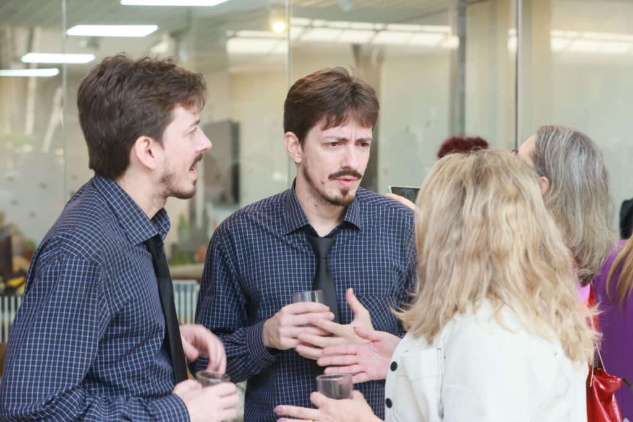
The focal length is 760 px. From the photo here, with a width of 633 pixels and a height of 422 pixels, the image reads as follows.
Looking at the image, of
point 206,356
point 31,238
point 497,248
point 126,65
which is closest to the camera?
point 497,248

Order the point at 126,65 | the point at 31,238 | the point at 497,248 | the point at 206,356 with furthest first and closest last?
the point at 31,238
the point at 206,356
the point at 126,65
the point at 497,248

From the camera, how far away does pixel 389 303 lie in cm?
243

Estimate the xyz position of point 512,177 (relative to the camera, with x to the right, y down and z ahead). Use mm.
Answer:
(417, -72, 1612)

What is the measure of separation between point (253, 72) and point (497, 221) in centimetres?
492

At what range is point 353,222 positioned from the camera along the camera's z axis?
8.03 ft

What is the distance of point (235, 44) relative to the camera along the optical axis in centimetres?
630

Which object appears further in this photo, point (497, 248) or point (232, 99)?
point (232, 99)

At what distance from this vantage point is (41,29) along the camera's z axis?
5.77 metres

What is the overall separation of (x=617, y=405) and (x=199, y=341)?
133 cm

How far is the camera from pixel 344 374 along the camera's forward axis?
1832 millimetres

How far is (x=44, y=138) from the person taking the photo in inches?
231

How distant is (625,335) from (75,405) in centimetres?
181

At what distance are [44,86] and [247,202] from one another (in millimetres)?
1825

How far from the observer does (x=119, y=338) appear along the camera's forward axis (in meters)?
1.70

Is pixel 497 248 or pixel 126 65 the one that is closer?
pixel 497 248

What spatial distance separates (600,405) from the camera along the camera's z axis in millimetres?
2334

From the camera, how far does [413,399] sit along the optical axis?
1.66 meters

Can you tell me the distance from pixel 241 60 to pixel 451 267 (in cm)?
498

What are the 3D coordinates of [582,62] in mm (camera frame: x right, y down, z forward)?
(2217, -1239, 6316)

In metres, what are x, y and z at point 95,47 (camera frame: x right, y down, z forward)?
(-1.71, -1.27, 5.87)

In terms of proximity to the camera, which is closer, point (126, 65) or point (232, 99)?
point (126, 65)

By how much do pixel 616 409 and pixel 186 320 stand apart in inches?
158
